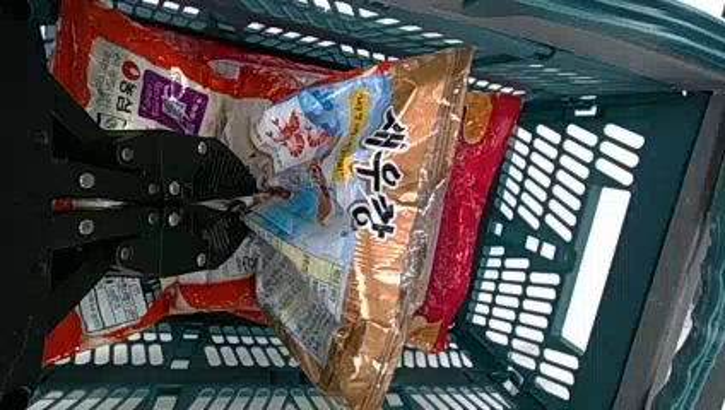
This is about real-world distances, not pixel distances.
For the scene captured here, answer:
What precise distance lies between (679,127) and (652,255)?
0.203ft

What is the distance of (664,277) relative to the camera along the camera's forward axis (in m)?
0.168

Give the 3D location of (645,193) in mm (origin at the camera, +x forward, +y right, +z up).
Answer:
(185, 142, 5)

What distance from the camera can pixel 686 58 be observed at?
0.137m

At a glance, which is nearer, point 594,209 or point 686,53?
point 686,53

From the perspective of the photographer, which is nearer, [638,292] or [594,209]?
[638,292]

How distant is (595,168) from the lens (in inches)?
8.65

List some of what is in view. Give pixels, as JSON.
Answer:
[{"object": "shiny brown-and-blue snack bag", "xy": [377, 263]}]

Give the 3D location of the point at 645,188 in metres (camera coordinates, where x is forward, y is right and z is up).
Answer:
(0.186, 0.143, 0.007)

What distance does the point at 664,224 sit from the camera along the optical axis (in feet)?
0.565

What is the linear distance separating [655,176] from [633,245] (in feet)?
0.117

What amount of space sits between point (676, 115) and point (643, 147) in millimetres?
21

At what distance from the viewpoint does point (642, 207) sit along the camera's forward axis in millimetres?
186

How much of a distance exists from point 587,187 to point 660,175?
0.048 meters

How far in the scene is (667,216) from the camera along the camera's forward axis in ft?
0.561

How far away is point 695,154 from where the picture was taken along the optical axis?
0.535 feet

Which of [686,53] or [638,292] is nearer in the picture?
[686,53]

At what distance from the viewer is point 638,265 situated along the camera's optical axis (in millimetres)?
183
